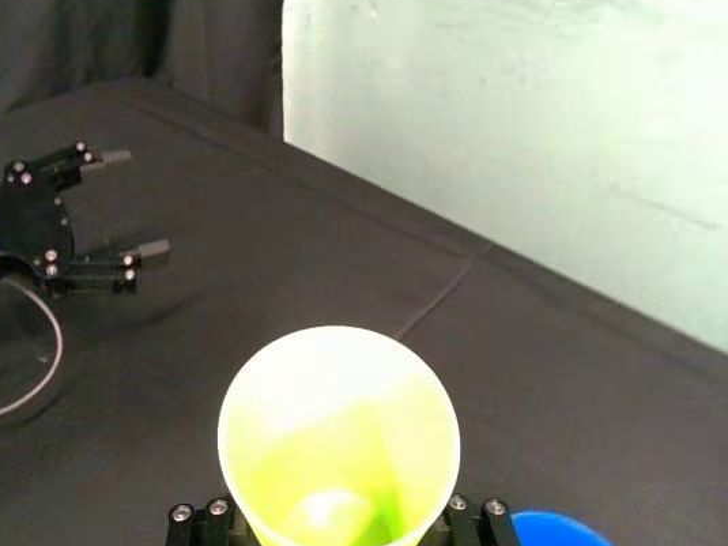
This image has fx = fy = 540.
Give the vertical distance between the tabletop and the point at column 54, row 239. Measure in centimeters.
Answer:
11.9 cm
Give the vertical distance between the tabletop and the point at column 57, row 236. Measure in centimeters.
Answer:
11.9 cm
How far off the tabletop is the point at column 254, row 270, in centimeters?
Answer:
0.0 cm
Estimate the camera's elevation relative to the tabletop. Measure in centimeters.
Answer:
31.2 cm
